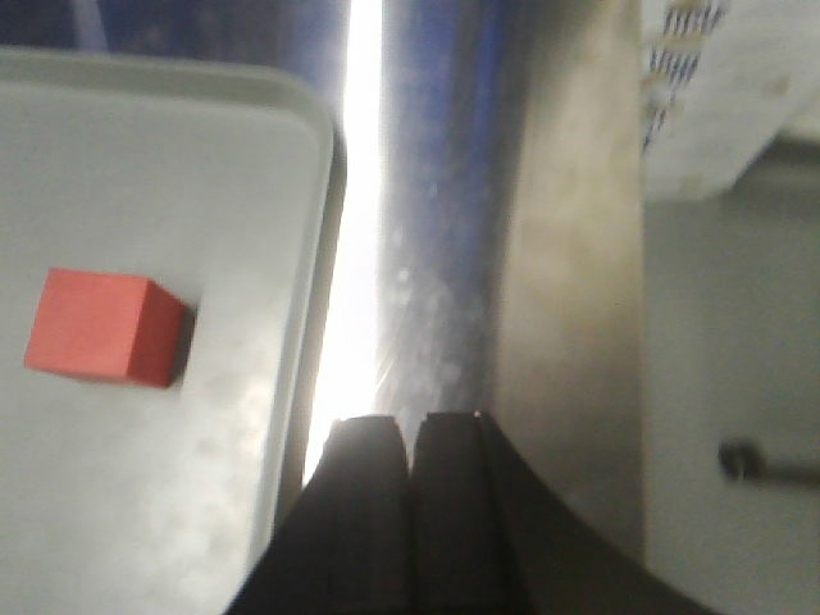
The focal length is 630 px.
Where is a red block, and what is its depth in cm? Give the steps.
Pixel: (104, 326)
Endpoints: (96, 379), (115, 275)
Size in pixels = √((115 - 96)² + (379 - 275)²) = 106 px
Real size ≈ 3.4 cm
Depth = focal length · real size / size in pixels = 630 · 3.4 / 106 = 20.2 cm
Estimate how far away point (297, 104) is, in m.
0.266
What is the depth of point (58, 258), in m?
0.250
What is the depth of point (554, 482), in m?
0.224
